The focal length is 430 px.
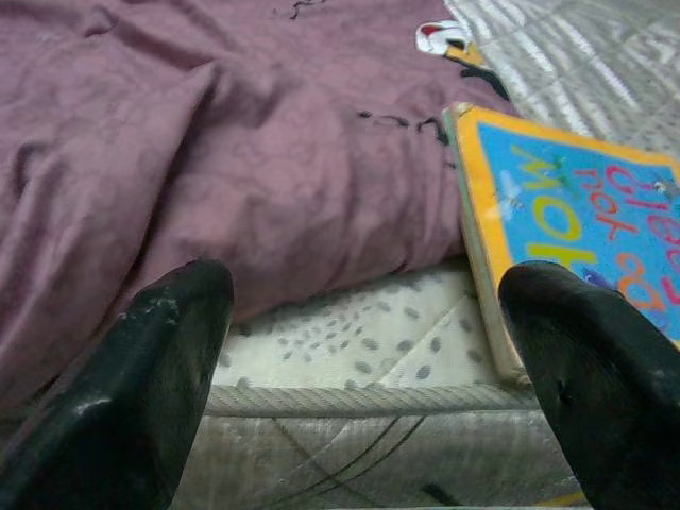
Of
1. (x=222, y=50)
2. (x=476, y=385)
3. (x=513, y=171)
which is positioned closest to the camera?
(x=476, y=385)

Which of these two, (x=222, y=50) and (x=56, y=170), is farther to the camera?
(x=222, y=50)

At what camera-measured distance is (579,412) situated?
71mm

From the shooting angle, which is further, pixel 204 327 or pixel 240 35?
pixel 240 35

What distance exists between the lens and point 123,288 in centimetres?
15.0

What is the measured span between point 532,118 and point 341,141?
0.261m

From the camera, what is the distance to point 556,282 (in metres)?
0.081

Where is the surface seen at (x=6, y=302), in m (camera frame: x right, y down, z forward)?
(-0.098, 0.014, 0.125)

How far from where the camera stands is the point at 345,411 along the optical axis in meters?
0.190

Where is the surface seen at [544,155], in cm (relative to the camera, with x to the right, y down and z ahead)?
(12.7, -6.3, 27.5)

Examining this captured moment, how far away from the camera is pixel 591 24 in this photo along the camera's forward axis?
0.579 metres

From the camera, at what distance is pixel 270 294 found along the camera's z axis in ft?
0.634

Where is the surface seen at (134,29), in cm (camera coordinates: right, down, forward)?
(-16.2, -17.4, 33.2)

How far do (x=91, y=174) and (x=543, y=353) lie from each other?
0.142 m

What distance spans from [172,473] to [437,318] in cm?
17.2

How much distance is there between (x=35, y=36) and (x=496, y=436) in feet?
1.313

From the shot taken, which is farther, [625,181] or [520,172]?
[625,181]

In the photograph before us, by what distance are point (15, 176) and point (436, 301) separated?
18.8cm

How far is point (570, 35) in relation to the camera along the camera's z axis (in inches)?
21.23

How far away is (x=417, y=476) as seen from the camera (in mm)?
205

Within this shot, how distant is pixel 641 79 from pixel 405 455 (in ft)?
1.654

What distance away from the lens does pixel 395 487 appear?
20.8 cm

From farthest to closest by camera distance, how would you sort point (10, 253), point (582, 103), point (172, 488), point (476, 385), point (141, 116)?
1. point (582, 103)
2. point (476, 385)
3. point (141, 116)
4. point (10, 253)
5. point (172, 488)
